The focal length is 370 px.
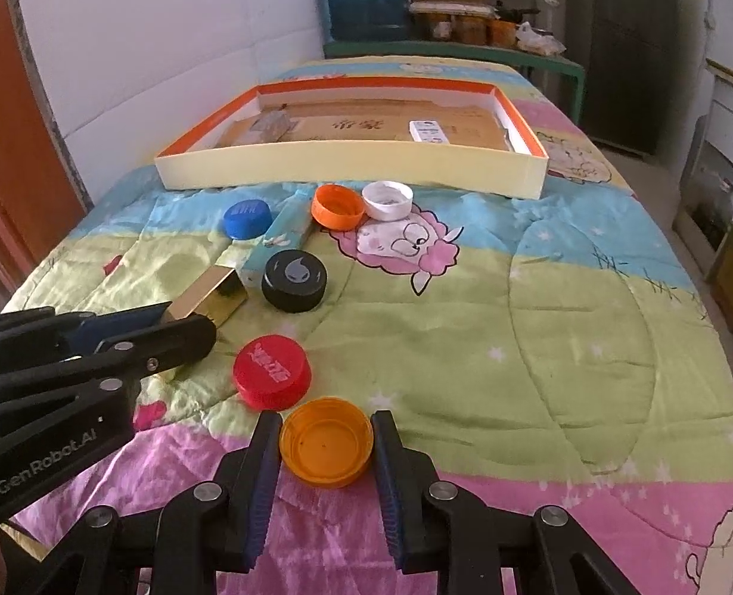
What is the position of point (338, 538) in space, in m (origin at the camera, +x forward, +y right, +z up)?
(0.097, -0.007, -0.075)

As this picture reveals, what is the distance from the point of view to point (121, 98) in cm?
29.5

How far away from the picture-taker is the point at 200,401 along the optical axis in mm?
135

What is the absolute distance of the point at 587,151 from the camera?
0.312 meters

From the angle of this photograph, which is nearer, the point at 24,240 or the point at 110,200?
the point at 24,240

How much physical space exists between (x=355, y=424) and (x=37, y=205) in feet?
1.101

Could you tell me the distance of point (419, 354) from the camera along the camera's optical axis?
0.147m

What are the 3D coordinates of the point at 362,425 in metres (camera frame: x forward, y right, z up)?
(0.112, -0.001, -0.040)

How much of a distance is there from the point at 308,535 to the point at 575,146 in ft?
1.311

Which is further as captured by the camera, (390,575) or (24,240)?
(24,240)

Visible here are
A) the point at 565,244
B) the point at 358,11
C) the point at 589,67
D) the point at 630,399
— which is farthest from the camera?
the point at 589,67

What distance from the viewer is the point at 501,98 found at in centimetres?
33.5

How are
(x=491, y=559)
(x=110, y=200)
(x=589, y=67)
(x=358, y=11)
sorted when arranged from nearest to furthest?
1. (x=491, y=559)
2. (x=110, y=200)
3. (x=358, y=11)
4. (x=589, y=67)

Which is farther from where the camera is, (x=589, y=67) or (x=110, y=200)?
(x=589, y=67)

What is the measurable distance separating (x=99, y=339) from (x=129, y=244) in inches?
4.96

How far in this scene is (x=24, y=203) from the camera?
208mm

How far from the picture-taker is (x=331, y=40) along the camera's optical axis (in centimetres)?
96.8

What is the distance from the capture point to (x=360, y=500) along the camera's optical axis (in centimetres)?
10.7

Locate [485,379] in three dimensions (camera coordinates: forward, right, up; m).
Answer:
(0.138, 0.048, -0.031)

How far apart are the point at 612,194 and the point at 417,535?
11.88 inches

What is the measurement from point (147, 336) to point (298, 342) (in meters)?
0.063

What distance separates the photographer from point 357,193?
0.238 meters

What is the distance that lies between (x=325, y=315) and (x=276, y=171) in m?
0.139
